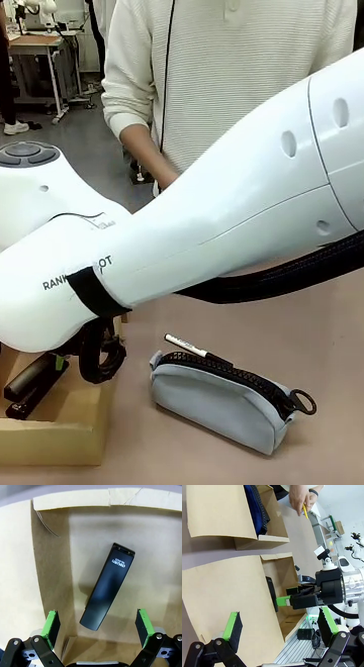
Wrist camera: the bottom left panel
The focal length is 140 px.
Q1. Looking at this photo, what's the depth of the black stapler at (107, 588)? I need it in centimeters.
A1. 16.8 centimeters, roughly.

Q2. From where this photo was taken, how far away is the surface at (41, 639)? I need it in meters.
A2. 0.098 meters from the camera.

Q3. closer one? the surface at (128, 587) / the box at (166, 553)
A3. The box at (166, 553) is nearer the lens.

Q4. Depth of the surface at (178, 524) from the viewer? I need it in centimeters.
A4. 15.4 centimeters.

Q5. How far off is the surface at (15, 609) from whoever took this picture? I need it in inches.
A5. Somewhere near 6.4 inches.

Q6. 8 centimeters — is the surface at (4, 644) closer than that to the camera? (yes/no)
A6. No

